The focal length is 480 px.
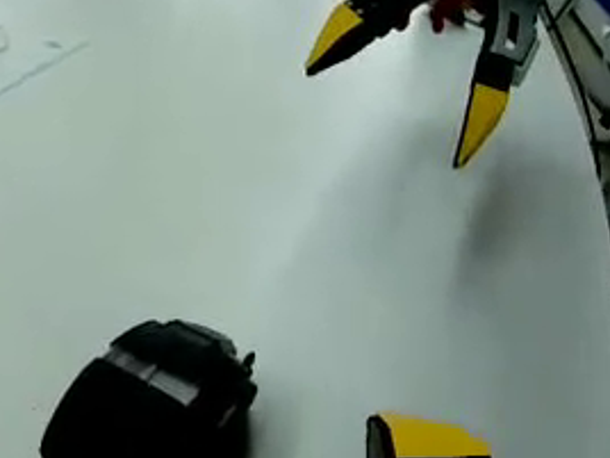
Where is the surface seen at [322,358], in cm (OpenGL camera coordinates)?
(1.1, -6.8, -25.1)

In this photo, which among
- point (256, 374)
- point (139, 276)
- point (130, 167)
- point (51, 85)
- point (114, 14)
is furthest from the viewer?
point (114, 14)

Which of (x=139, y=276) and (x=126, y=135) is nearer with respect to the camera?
(x=139, y=276)

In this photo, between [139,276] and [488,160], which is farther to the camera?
[488,160]

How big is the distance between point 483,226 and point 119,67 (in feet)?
1.292

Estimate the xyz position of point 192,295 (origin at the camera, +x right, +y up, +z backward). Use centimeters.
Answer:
(-6.3, -3.8, -26.8)

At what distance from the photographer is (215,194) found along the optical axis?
1.092 ft

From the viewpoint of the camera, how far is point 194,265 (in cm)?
28.5

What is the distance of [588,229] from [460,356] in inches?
7.65

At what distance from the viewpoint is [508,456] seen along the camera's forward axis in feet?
0.720

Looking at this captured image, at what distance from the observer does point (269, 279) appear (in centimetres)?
28.4

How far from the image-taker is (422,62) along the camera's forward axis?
560 millimetres

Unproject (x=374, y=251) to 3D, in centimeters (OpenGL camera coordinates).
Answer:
(4.6, -1.5, -31.3)

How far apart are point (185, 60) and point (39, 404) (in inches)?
15.90

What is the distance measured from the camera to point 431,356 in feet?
0.851

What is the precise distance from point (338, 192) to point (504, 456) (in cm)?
21.3

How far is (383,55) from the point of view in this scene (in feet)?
1.830

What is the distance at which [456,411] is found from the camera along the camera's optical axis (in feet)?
0.776

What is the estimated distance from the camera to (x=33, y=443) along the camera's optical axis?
0.612ft

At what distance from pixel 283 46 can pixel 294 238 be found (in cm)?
32.0

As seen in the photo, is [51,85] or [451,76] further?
[451,76]

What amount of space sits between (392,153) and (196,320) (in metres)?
0.225

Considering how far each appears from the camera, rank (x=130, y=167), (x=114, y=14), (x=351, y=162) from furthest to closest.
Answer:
(x=114, y=14)
(x=351, y=162)
(x=130, y=167)
